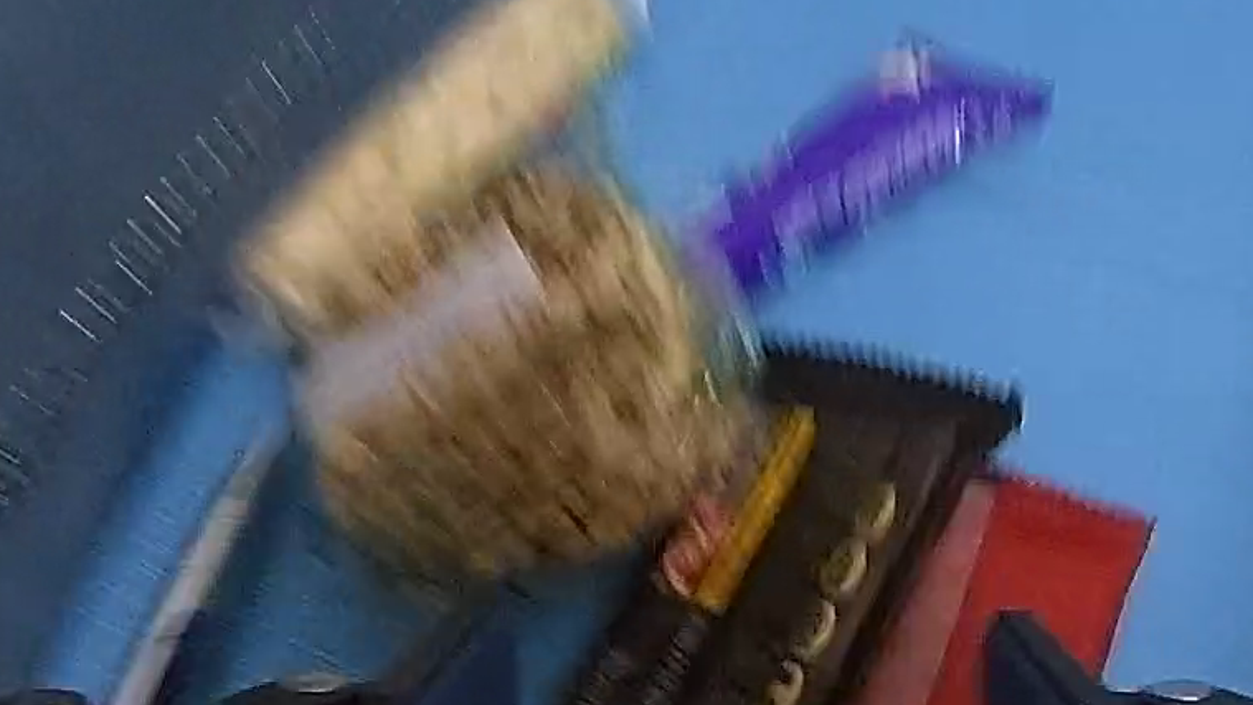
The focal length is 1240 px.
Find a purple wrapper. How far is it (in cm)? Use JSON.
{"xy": [922, 114], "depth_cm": 25.7}
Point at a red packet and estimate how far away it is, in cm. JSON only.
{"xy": [1059, 555], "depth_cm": 22.0}
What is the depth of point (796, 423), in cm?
22.2
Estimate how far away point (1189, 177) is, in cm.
28.0
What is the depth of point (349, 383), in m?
0.22
